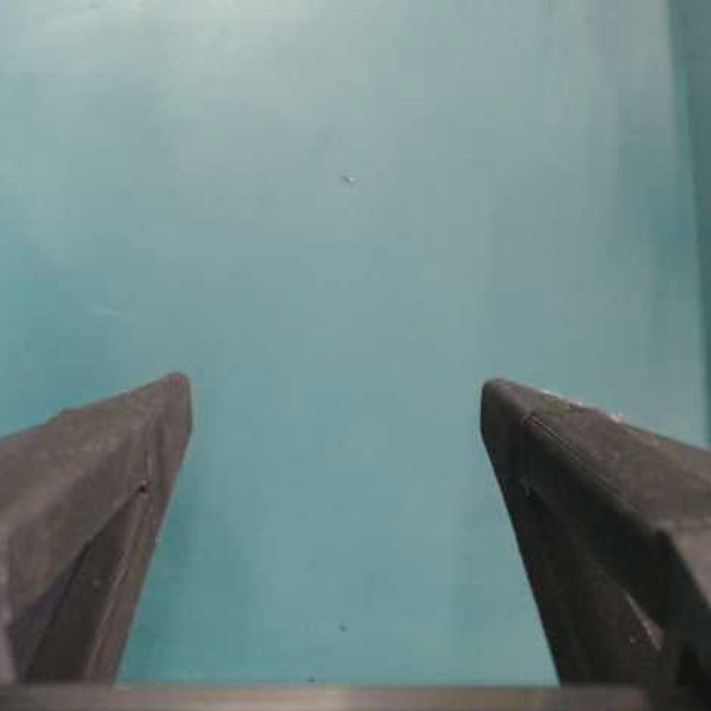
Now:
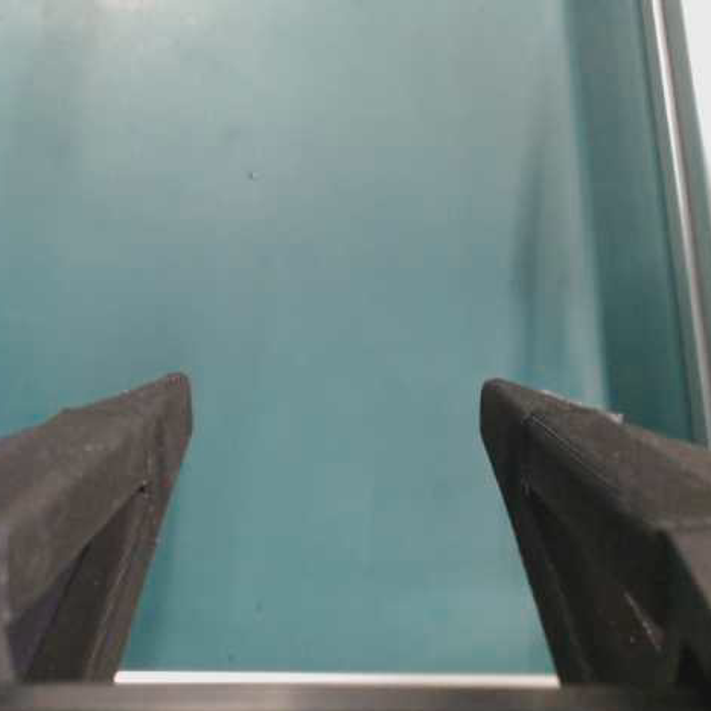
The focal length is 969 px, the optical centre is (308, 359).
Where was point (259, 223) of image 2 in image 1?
[351, 230]
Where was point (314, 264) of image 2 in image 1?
[405, 275]
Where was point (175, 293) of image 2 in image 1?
[262, 296]
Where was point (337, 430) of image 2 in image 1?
[422, 448]
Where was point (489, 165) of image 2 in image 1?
[590, 184]
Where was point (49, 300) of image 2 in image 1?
[134, 296]
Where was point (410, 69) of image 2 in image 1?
[512, 81]
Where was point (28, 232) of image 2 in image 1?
[115, 225]
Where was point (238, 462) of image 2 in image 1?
[319, 474]
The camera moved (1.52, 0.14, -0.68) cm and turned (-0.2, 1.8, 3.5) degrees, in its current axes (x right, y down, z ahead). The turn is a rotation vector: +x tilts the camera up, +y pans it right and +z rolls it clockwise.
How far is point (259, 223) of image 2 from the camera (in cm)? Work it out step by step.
In image 1: (351, 230)
Lens distortion: small
Without the rotation = (351, 230) rotated by (0.2, -1.8, -3.5) degrees = (313, 225)
Parallax in x = 313 − 259 = 54 px
Pixels from centre = 313 − 308 = 5 px
Depth = (focal length × move right − pixels from centre × move ahead) ÷ parallax = (969 × 1.52 − 5 × (-0.68)) ÷ 54 = (1472.88 − (-3.4)) ÷ 54 = 1476.28 ÷ 54 = 27.3 cm
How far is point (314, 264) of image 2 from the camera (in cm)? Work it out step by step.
In image 1: (405, 275)
Lens distortion: small
Without the rotation = (405, 275) rotated by (0.2, -1.8, -3.5) degrees = (369, 267)
Parallax in x = 369 − 314 = 55 px
Pixels from centre = 369 − 308 = 61 px
Depth = (focal length × move right − pixels from centre × move ahead) ÷ parallax = (969 × 1.52 − 61 × (-0.68)) ÷ 55 = (1472.88 − (-41.48)) ÷ 55 = 1514.36 ÷ 55 = 27.5 cm
